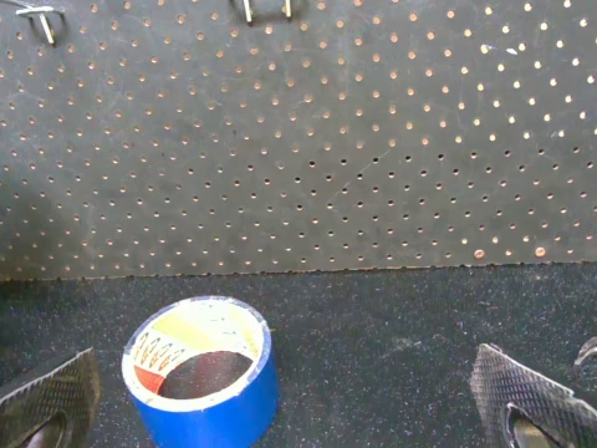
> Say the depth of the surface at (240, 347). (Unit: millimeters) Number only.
284
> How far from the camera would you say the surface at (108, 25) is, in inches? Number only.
11.8
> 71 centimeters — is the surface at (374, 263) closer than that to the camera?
yes
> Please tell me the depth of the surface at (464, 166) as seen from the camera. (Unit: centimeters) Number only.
32.5
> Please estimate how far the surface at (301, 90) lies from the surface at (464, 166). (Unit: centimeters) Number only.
14.1
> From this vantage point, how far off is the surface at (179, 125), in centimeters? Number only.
32.9
